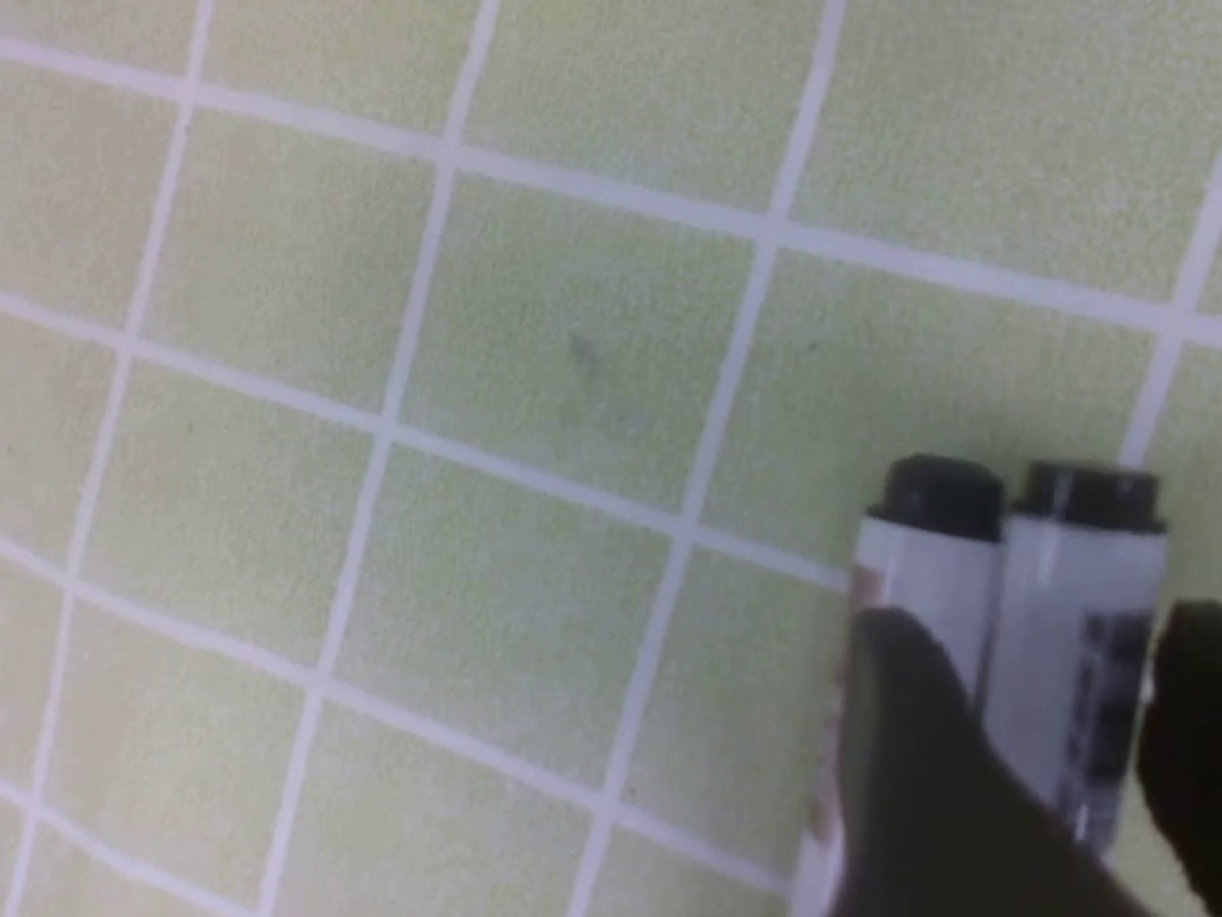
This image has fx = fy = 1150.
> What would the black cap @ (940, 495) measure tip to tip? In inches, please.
About 0.5 in, I think.
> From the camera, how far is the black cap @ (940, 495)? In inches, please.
Its depth is about 5.3 in.
